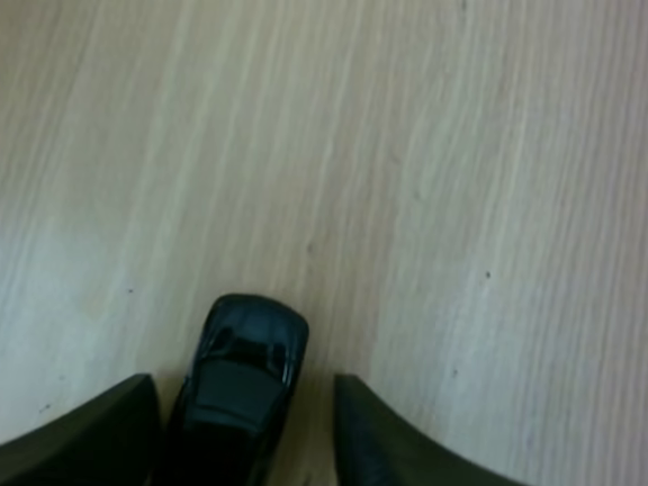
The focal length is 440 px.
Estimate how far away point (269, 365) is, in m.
0.11
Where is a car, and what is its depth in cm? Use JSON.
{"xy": [230, 411], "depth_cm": 10.3}
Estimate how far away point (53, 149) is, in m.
0.13
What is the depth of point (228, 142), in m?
0.13
